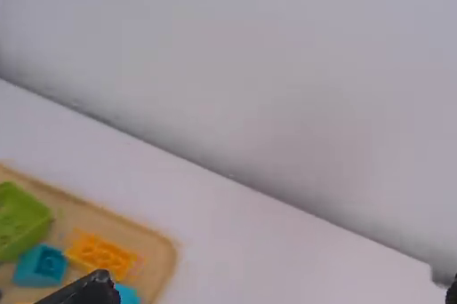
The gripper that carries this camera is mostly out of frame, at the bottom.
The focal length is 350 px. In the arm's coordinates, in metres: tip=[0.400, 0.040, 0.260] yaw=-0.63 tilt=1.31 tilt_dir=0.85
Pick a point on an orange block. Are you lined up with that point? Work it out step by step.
Orange block: pixel (101, 255)
Going straight down, the gripper lands: below the picture
Error right in the picture ≈ -0.111 m
Error up in the picture ≈ 0.158 m
Picture right, in the arm's axes = (cos(yaw), sin(yaw)) = (cos(-0.63), sin(-0.63)) = (0.808, -0.589)
Picture up, in the arm's axes = (-sin(yaw), cos(yaw)) = (0.589, 0.808)
Move = error right × picture right + error up × picture up = -0.111 × (0.808, -0.589) + 0.158 × (0.589, 0.808) = (0.003, 0.193) m
Target = tip + move = (0.400, 0.040) + (0.003, 0.193) = (0.403, 0.233) m
Length of the move = √(0.003² + 0.193²) = 0.193 m
Lined up (within 0.02 m)? 0.193 ≥ 0.02, so no
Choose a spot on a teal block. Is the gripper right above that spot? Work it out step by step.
Teal block: pixel (42, 266)
Going straight down, the gripper lands: below the picture
Error right in the picture ≈ -0.158 m
Error up in the picture ≈ 0.136 m
Picture right, in the arm's axes = (cos(yaw), sin(yaw)) = (cos(-0.63), sin(-0.63)) = (0.808, -0.589)
Picture up, in the arm's axes = (-sin(yaw), cos(yaw)) = (0.589, 0.808)
Move = error right × picture right + error up × picture up = -0.158 × (0.808, -0.589) + 0.136 × (0.589, 0.808) = (-0.048, 0.203) m
Target = tip + move = (0.400, 0.040) + (-0.048, 0.203) = (0.352, 0.243) m
Length of the move = √((-0.048)² + 0.203²) = 0.209 m
Lined up (within 0.02 m)? 0.209 ≥ 0.02, so no
